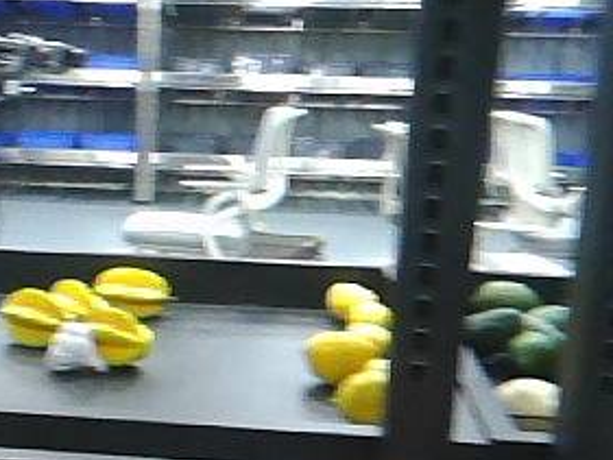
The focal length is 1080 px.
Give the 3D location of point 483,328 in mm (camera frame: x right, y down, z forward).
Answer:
(206, 118, 1318)

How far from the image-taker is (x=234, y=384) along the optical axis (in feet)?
3.94

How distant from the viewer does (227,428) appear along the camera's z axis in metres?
0.88

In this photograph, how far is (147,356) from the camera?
1.29 m

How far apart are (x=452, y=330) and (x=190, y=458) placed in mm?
245

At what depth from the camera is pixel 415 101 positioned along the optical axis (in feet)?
2.50

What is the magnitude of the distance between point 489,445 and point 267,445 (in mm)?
177

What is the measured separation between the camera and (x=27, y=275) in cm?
154.8

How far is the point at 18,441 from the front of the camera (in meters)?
0.88

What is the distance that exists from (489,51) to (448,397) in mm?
251

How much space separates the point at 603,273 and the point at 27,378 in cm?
65.5

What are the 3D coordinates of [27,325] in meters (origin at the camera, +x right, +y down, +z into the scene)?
(-0.339, 0.117, 1.283)

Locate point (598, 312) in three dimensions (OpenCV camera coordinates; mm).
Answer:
(202, 59, 792)

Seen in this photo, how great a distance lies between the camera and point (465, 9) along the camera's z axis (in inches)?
29.80

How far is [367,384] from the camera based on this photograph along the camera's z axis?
1.08 metres

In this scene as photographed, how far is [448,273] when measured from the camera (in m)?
0.79
